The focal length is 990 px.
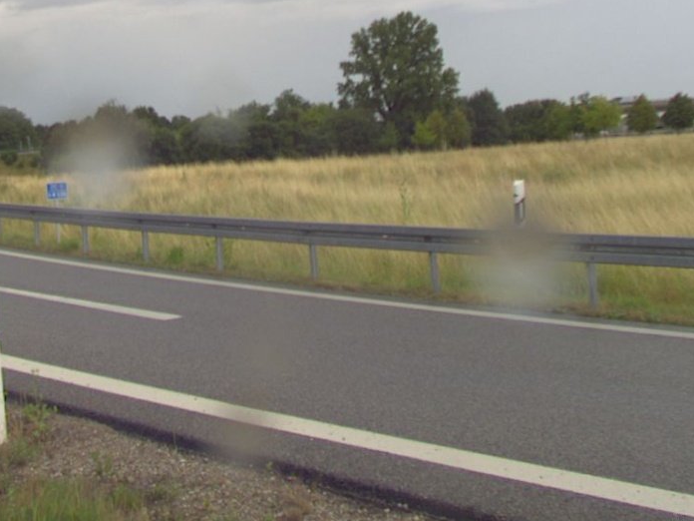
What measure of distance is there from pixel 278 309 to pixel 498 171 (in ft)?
96.7

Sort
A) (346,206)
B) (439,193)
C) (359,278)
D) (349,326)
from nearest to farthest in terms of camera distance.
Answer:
1. (349,326)
2. (359,278)
3. (346,206)
4. (439,193)

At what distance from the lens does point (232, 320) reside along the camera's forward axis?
1009cm

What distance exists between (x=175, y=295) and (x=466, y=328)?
3850mm

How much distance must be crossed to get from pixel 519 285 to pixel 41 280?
685 cm

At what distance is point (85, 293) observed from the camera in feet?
40.3

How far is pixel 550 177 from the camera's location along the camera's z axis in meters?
37.2

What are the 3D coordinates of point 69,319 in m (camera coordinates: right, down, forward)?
(-2.84, 0.61, 9.97)

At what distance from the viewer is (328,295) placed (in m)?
12.6

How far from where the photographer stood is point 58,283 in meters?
13.1

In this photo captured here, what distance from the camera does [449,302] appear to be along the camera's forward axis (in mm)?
12024

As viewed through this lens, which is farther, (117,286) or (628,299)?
(117,286)

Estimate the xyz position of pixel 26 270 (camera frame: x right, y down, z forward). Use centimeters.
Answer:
(-503, 19, 1512)

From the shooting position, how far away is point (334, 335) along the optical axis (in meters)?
9.17

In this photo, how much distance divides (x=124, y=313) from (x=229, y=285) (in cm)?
292

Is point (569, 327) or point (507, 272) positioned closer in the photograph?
point (569, 327)

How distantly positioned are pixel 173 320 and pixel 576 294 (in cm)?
648

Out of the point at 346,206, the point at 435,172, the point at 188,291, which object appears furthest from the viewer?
the point at 435,172

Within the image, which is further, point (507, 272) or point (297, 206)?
point (297, 206)

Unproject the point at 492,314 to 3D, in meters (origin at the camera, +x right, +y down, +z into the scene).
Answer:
(1.45, 0.53, 10.79)

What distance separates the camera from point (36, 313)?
10435 mm

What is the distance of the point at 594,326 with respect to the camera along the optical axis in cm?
1015

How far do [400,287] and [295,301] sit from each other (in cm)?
213
